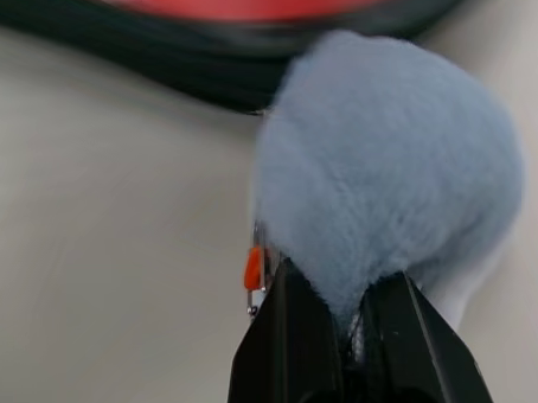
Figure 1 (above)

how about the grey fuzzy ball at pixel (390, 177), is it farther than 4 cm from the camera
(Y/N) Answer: Y.
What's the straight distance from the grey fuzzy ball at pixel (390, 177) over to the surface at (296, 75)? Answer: 3.1 cm.
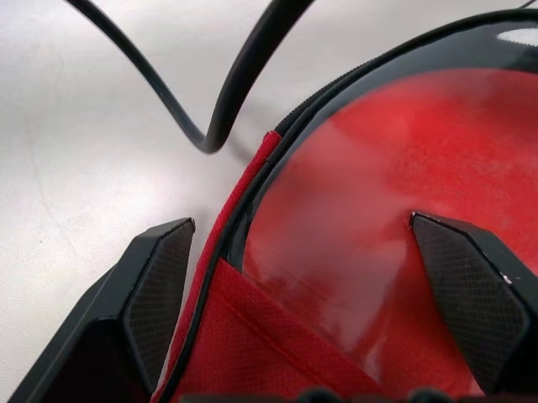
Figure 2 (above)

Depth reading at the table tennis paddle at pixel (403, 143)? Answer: 11.3 cm.
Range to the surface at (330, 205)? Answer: 10.4 cm.
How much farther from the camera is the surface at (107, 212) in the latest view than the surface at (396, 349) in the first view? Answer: 5.6 cm.
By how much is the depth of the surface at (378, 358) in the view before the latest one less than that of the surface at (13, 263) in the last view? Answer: 4.8 cm.
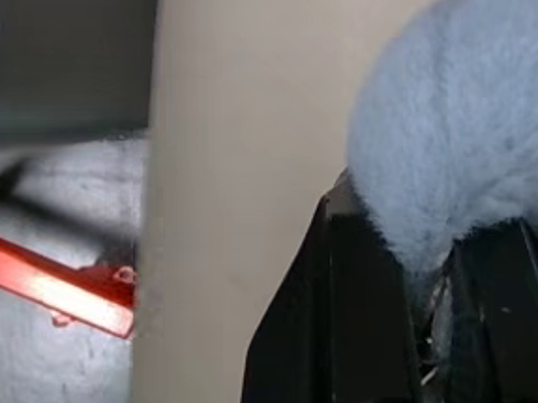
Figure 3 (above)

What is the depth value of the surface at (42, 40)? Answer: 29.6 cm.
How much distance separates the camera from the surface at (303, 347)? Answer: 6.9 cm.
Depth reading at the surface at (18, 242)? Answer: 91.6 cm.
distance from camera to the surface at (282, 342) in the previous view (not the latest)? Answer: 8.3 cm.
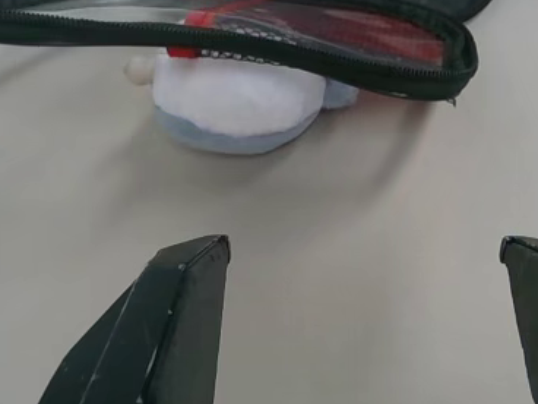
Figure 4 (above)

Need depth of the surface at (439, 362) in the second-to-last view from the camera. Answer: 8.3 cm.
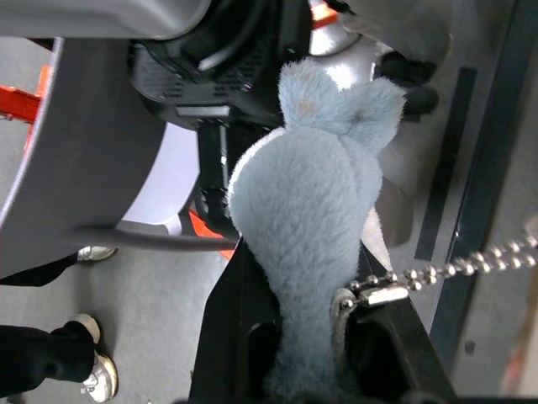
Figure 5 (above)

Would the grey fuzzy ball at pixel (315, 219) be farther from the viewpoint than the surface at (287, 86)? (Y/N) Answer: N.
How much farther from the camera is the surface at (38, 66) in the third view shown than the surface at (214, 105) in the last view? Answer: 12.1 cm.
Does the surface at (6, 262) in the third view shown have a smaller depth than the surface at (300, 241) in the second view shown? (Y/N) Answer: N.
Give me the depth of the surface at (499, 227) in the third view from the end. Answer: 7.5 cm.
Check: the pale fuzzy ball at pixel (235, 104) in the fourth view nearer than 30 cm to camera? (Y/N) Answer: Y.
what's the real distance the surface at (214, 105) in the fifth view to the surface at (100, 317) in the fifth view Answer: 113.7 cm.
